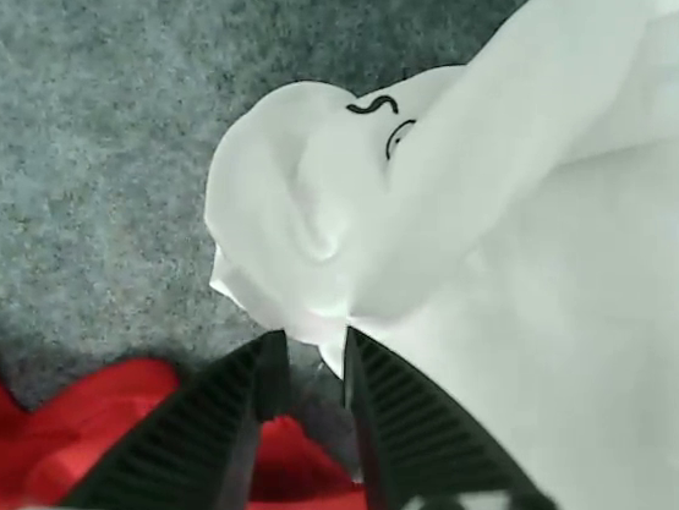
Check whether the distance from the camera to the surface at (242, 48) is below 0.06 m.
nope
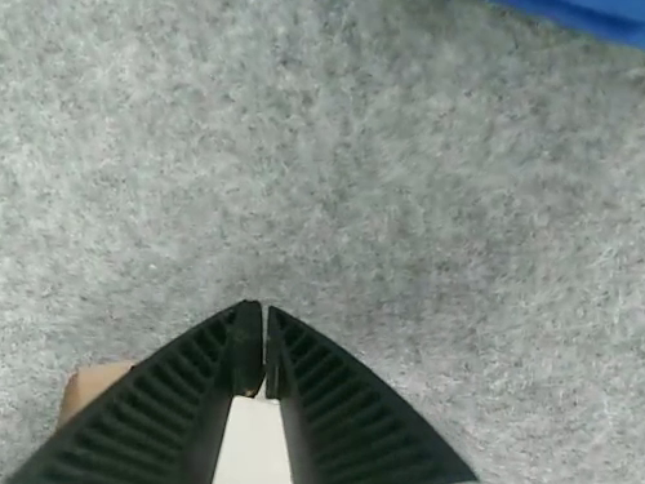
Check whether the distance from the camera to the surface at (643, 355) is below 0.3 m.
yep
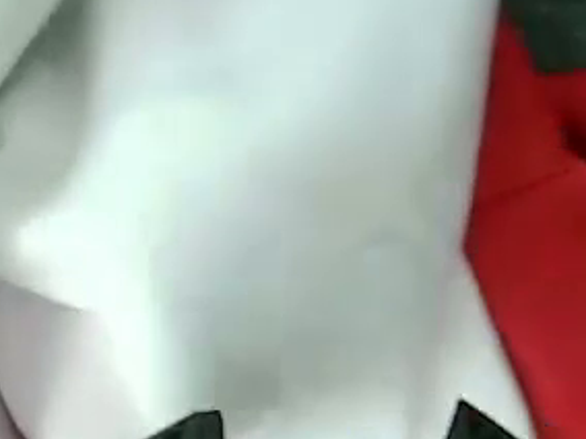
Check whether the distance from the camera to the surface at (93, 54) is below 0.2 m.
yep
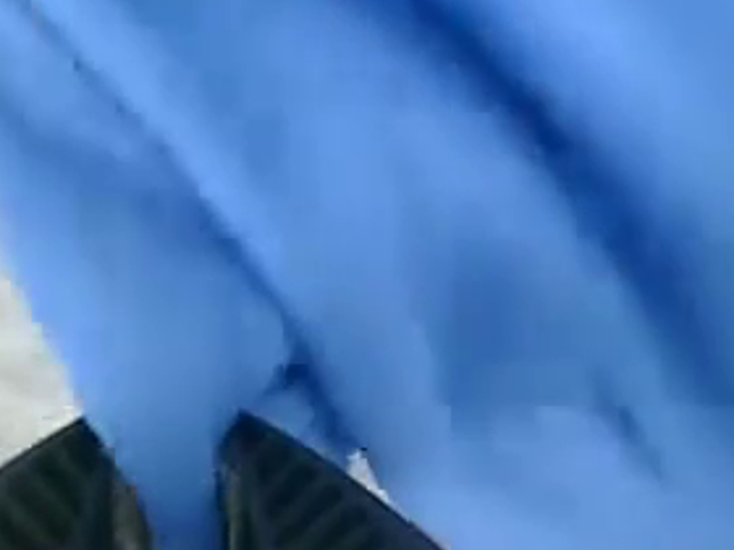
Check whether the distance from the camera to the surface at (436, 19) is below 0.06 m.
nope
